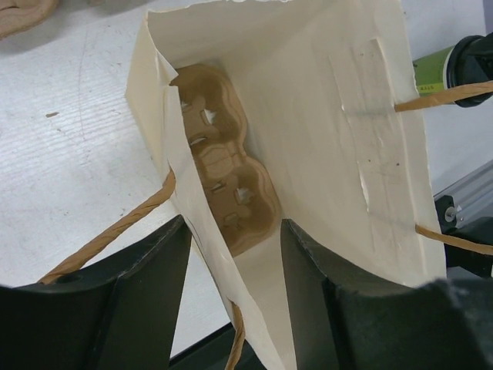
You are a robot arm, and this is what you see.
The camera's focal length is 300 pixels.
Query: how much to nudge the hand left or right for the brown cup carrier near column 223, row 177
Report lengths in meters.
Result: 0.022 meters to the left
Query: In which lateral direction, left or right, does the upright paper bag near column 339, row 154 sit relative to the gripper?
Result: Right
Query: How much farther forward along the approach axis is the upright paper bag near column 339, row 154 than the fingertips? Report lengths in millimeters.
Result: 81 millimeters
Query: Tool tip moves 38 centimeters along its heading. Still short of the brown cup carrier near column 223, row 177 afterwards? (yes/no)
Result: No
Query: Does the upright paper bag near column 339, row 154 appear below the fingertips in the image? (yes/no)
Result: No
